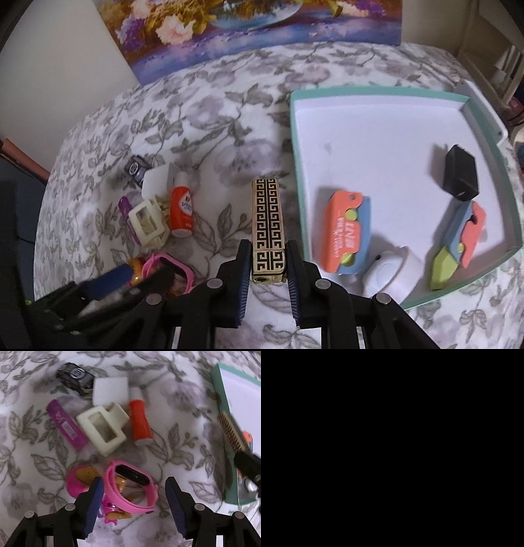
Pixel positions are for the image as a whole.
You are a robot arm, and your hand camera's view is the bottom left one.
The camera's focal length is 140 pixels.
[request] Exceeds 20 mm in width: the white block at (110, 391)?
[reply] Yes.
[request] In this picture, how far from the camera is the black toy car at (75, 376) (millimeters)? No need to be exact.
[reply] The black toy car at (75, 376) is at a depth of 160 mm.
